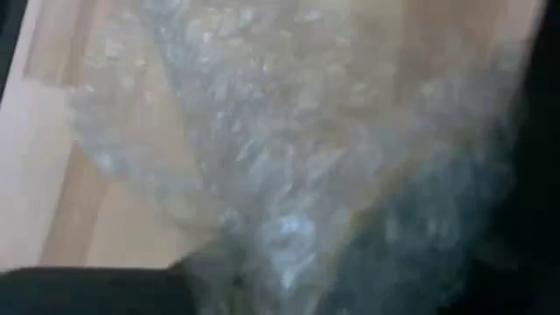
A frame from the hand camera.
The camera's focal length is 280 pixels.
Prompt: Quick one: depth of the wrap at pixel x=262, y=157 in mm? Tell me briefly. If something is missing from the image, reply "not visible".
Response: Looking through the camera, the wrap at pixel x=262, y=157 is about 143 mm away.

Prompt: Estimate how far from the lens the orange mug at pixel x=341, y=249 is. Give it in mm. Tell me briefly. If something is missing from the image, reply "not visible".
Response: not visible

